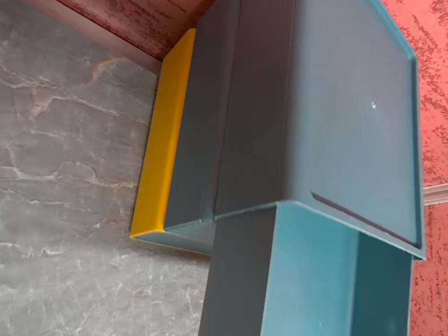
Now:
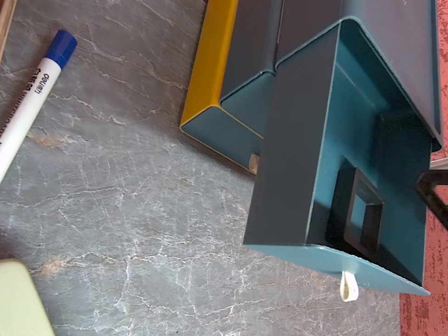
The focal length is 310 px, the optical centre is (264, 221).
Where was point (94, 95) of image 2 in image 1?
[20, 231]
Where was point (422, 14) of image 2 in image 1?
[398, 100]
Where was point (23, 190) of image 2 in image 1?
out of view
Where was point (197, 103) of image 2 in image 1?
[144, 217]
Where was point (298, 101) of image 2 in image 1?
[234, 289]
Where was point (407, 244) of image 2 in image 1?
out of view
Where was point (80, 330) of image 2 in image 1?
out of view
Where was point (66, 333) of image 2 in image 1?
out of view
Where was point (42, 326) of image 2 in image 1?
out of view
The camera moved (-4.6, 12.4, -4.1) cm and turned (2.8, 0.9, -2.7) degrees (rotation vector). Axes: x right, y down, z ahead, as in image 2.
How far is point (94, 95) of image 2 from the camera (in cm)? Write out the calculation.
Same point in image 1: (20, 231)
Lens distortion: small, but non-square pixels can throw off triangulation
Depth ≈ 29.7 cm
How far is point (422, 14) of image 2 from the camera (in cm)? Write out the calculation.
Same point in image 1: (398, 100)
Lens distortion: small, but non-square pixels can throw off triangulation
Depth ≈ 33.3 cm
